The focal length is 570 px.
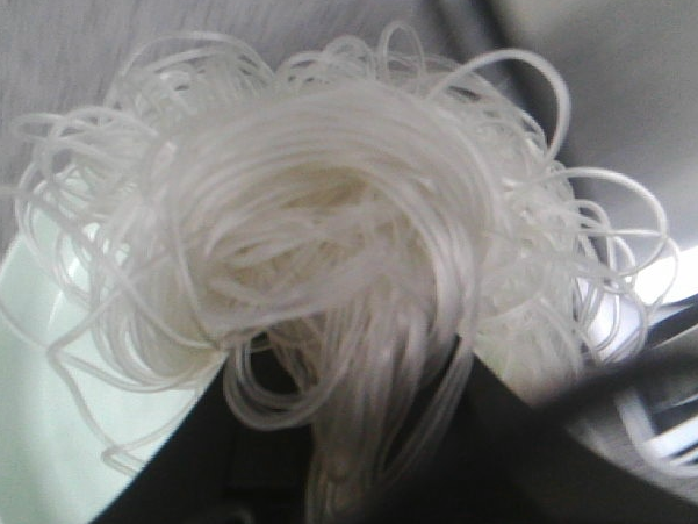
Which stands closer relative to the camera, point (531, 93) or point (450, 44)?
point (531, 93)

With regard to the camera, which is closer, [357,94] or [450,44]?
[357,94]

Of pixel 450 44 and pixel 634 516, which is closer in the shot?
pixel 634 516

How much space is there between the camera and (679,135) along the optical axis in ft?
0.614

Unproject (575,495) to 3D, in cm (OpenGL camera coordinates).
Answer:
(2.5, -2.6, -6.6)

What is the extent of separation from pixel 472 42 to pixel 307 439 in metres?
0.165

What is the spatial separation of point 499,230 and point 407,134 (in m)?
0.038

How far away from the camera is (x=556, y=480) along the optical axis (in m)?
0.068

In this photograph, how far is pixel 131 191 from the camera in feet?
0.527

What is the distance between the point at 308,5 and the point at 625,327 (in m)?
0.165

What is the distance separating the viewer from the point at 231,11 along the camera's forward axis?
21.7cm

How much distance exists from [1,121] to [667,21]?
0.781 ft

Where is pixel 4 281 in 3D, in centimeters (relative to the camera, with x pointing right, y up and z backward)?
(-11.2, -0.6, -18.7)

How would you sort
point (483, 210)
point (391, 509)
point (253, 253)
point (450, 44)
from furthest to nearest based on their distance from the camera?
point (450, 44) → point (483, 210) → point (253, 253) → point (391, 509)

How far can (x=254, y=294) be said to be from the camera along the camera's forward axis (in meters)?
0.104

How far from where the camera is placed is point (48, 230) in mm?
194

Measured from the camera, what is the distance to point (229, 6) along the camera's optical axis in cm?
21.7

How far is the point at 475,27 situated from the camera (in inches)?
7.79

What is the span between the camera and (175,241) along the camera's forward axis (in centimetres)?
11.9

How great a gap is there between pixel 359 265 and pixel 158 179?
0.213ft

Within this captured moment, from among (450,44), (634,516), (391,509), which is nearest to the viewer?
(634,516)

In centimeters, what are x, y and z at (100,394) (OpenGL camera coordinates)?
(-8.3, -4.4, -19.4)

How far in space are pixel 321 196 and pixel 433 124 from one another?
31 mm
